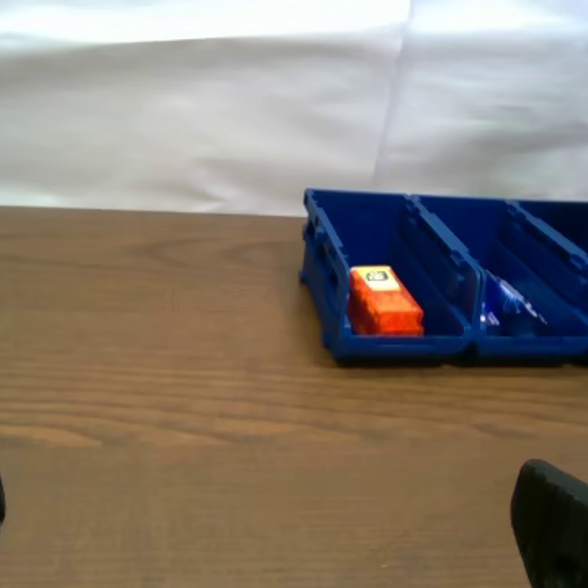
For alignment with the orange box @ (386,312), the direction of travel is right.
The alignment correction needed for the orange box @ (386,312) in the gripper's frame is 8.4 cm to the right and 11.0 cm down.
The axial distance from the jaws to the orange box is 27.5 cm.
